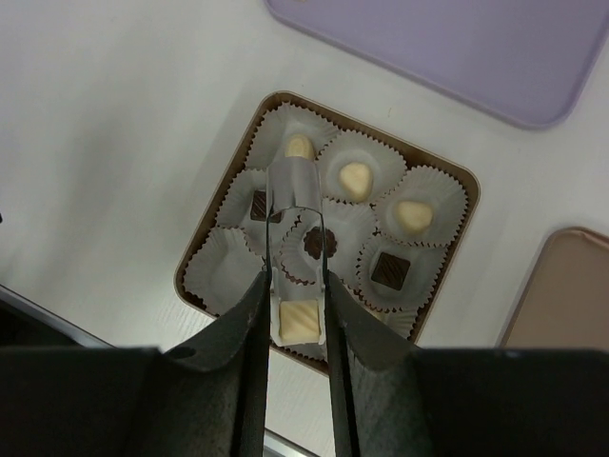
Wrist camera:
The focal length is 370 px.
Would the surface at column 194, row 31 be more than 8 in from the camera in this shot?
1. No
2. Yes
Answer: 2
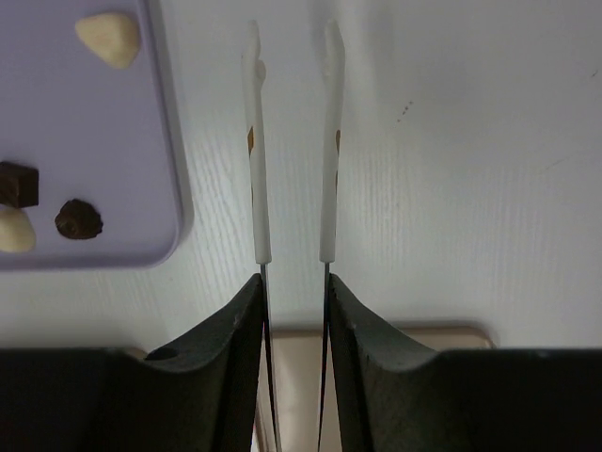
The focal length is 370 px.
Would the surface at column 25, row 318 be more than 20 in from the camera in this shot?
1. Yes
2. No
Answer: 2
